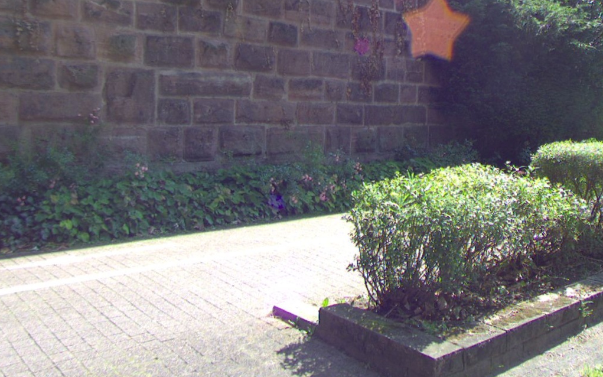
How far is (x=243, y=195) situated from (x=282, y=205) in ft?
1.78

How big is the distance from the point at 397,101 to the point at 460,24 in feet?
6.15

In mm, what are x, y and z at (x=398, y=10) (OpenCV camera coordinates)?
(1763, -3094, 10294)

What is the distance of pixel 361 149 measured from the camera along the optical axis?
1007cm

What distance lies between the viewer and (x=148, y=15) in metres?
7.31

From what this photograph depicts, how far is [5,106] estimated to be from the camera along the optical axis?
21.2ft

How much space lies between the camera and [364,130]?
10.0 m

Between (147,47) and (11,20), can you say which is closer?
(11,20)

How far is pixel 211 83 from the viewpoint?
8007 mm

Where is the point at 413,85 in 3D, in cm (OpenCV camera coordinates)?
(210, -184, 1079)

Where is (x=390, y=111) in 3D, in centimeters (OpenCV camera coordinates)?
(161, -132, 1039)

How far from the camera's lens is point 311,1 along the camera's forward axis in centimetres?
897

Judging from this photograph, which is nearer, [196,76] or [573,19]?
[196,76]

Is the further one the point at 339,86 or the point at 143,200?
the point at 339,86

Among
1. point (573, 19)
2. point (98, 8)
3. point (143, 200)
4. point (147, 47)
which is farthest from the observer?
point (573, 19)

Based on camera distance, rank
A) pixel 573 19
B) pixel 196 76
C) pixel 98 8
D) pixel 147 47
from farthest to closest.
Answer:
1. pixel 573 19
2. pixel 196 76
3. pixel 147 47
4. pixel 98 8

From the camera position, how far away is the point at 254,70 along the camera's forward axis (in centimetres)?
849

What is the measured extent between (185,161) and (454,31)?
249 inches

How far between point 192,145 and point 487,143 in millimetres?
7044

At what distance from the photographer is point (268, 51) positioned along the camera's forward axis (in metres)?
8.55

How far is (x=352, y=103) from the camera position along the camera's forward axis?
9.80 m

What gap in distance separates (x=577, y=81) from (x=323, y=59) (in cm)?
559

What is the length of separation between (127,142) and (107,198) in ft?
4.72
